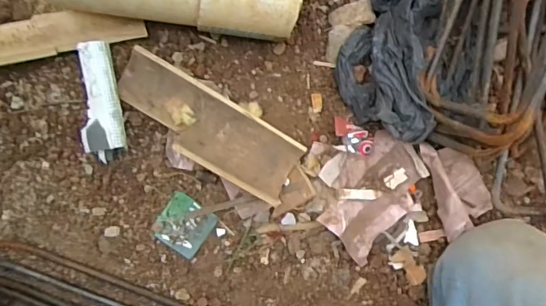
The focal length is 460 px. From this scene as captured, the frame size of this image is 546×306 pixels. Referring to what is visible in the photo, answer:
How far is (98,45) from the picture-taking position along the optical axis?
42.6cm

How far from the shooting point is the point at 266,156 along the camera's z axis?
0.471 m

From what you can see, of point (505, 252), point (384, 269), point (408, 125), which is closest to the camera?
point (505, 252)

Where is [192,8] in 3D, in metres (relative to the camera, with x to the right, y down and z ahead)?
(-0.068, -0.122, 0.394)

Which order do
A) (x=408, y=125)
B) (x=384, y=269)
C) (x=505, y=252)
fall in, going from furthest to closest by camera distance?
(x=384, y=269)
(x=408, y=125)
(x=505, y=252)

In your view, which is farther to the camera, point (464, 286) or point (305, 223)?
point (305, 223)

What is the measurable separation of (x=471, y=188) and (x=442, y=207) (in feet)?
0.138

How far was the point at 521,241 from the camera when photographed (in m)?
0.404

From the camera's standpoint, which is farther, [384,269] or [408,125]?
[384,269]

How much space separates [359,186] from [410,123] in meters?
0.089

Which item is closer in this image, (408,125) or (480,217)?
(408,125)

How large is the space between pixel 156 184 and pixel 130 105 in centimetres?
8.2

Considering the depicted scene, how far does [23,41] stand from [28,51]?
11 millimetres

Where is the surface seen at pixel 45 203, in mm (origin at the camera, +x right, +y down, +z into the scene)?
(-219, 49, 456)

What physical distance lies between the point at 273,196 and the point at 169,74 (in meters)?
0.156

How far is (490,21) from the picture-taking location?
0.391m

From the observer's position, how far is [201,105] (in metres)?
0.459

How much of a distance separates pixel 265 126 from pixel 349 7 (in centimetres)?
15.2

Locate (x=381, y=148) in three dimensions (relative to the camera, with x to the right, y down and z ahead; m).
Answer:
(0.113, -0.005, 0.476)

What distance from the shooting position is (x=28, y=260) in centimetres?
45.5

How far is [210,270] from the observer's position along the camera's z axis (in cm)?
47.7

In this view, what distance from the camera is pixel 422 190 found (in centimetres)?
48.6

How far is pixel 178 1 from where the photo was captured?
0.388m
